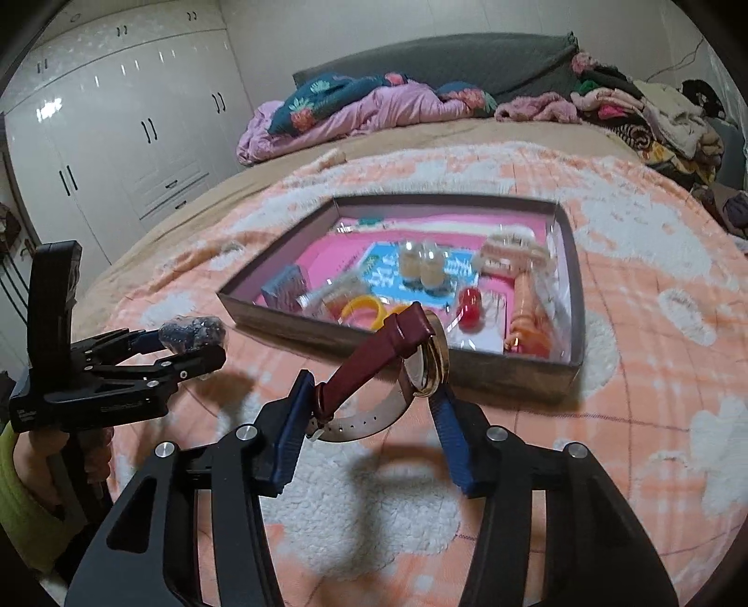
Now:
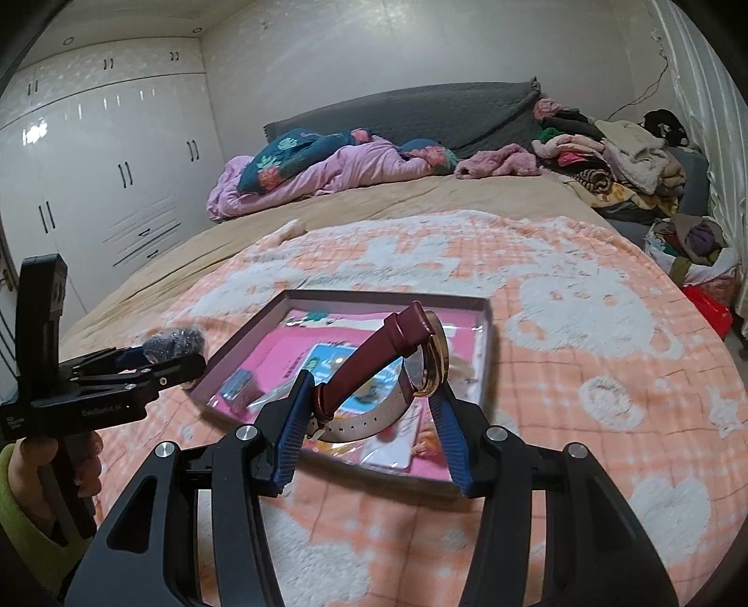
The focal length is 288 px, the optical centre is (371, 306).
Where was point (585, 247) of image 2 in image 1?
[635, 184]
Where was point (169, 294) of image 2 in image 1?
[200, 228]
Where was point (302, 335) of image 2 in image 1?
[355, 239]
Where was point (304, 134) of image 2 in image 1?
[336, 77]
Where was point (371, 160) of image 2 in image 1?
[408, 100]
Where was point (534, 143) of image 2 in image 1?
[573, 95]
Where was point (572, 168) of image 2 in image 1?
[613, 122]
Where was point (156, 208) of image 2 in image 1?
[183, 160]
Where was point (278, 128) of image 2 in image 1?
[308, 74]
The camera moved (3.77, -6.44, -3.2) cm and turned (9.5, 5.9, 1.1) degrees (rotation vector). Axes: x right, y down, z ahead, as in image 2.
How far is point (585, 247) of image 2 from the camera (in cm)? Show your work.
In image 1: (635, 184)
Lens distortion: too large to triangulate
Depth ≈ 45.0 cm
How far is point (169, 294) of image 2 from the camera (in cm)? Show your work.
In image 1: (200, 228)
Lens distortion: too large to triangulate
Depth ≈ 68.4 cm
